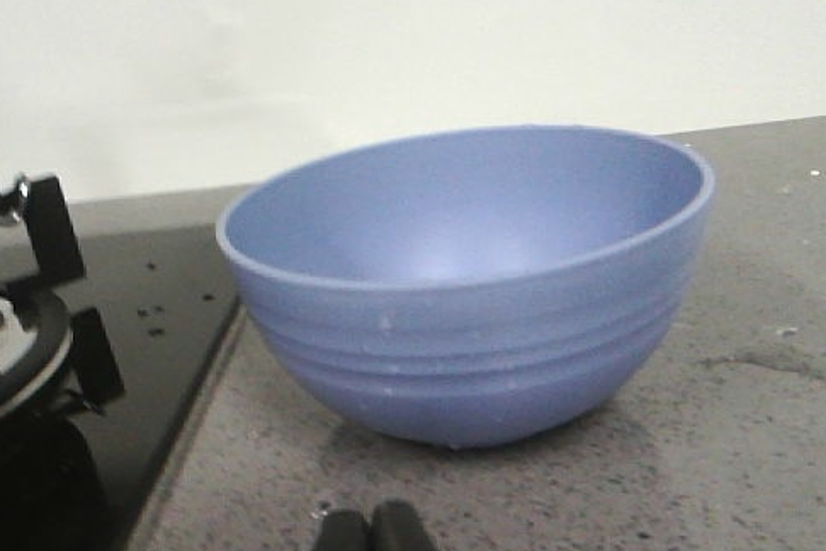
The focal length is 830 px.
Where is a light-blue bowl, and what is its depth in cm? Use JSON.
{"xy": [461, 289], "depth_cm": 19.4}
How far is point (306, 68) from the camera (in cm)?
55.2
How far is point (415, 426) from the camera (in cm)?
23.1
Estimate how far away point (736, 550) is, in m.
0.210
